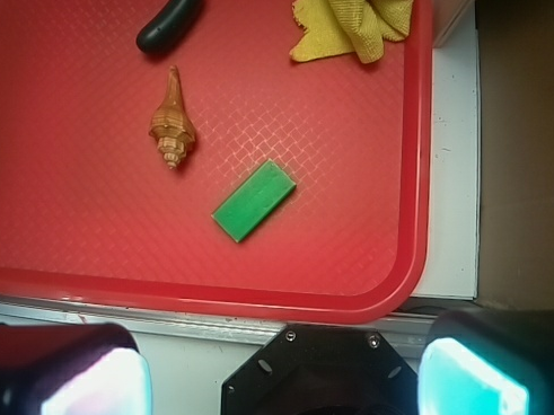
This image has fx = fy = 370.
Can you tell how far the green block at pixel (253,199) is from the camera? I need it in m. Tell me briefly.

In this image, the depth of the green block at pixel (253,199) is roughly 0.283 m.

Can you tell how far the point at (146,265) is from the camera? I need it in m. Tell me briefly.

In this image, the depth of the point at (146,265) is roughly 0.286 m.

Can you tell how far the tan seashell at pixel (174,126) is from the camera? I need it in m. Tell me briefly.

In this image, the depth of the tan seashell at pixel (174,126) is roughly 0.271 m.

